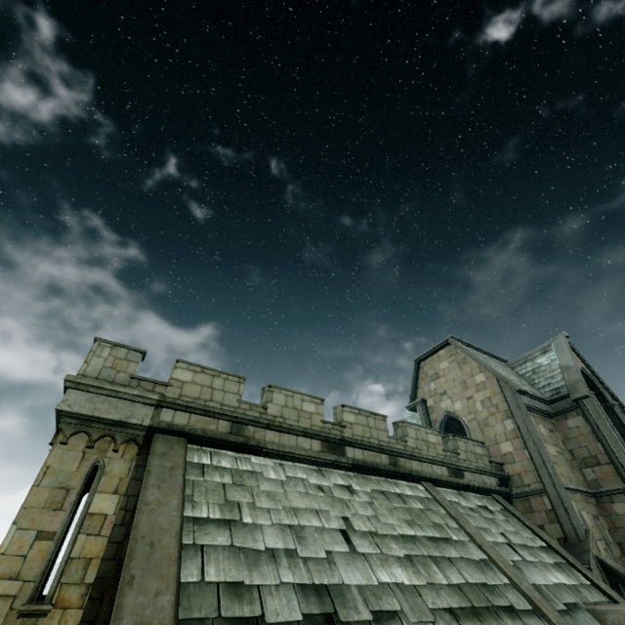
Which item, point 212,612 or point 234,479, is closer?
point 212,612

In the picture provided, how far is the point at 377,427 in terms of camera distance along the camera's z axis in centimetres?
1192

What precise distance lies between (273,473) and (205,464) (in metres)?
1.92

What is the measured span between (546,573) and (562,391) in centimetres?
953

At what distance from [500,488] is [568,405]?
18.9ft

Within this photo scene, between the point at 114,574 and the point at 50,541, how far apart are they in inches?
58.8

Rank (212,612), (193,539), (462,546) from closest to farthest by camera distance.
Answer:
(212,612) → (193,539) → (462,546)

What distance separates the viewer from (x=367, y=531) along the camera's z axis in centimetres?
792

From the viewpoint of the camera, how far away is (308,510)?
779cm

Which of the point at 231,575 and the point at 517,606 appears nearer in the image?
the point at 231,575

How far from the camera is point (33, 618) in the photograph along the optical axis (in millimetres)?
5523

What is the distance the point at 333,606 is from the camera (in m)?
5.61

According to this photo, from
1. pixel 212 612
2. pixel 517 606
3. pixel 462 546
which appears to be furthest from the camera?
pixel 462 546

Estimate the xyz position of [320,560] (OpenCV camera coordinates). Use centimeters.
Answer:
(17, 514, 649)

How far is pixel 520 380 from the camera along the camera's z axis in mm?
17656

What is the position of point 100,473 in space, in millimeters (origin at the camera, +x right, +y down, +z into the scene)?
(-4824, 3649, 7098)

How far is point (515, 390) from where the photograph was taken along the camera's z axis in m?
15.0

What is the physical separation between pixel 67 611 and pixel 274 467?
4.81m

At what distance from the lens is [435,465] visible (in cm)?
1234

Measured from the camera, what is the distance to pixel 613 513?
42.6 ft

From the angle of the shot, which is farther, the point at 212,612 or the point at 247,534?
the point at 247,534

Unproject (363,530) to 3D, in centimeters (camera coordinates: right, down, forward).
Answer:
(130, 552, 790)

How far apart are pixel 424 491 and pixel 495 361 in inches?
470
